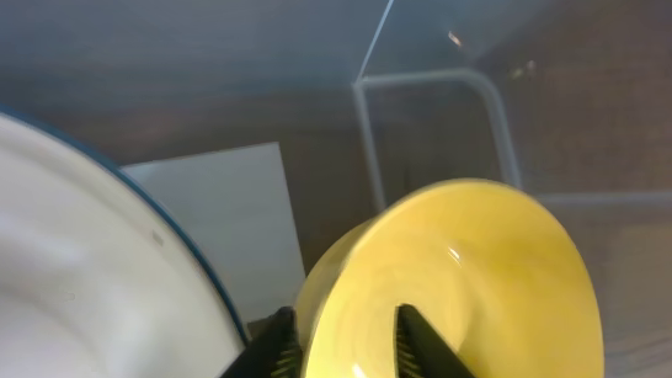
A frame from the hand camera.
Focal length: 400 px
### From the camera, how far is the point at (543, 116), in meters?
0.217 meters

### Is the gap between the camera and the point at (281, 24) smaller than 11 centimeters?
nope

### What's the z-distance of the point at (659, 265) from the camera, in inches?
8.7 inches

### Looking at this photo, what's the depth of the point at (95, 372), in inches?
5.5 inches

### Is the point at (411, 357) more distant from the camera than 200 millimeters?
nope

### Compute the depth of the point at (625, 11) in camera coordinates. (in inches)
9.6 inches

